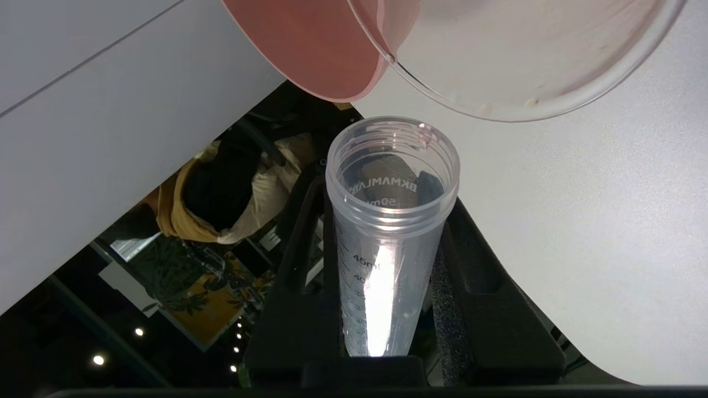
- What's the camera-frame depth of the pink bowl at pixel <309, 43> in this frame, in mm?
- About 245 millimeters from the camera.
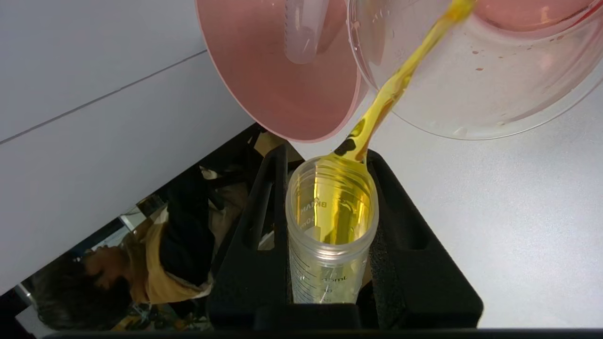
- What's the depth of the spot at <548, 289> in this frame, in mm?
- About 256 millimeters from the camera.
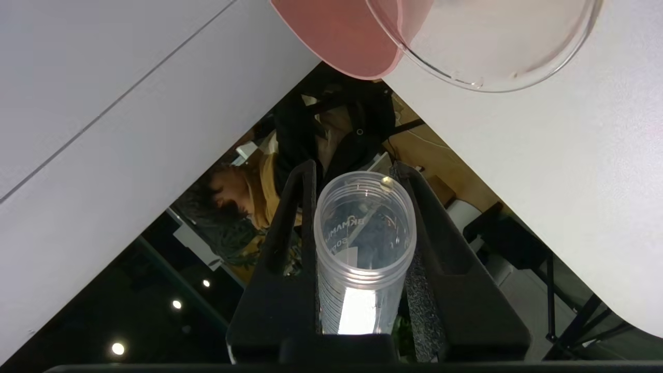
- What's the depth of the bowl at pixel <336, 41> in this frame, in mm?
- About 268 millimeters from the camera.
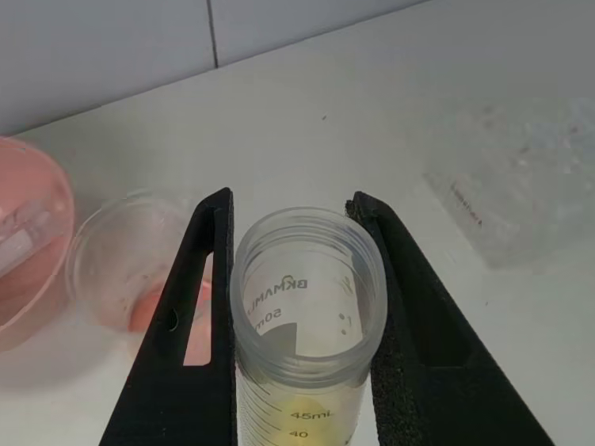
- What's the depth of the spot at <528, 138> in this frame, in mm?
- About 426 millimeters from the camera.
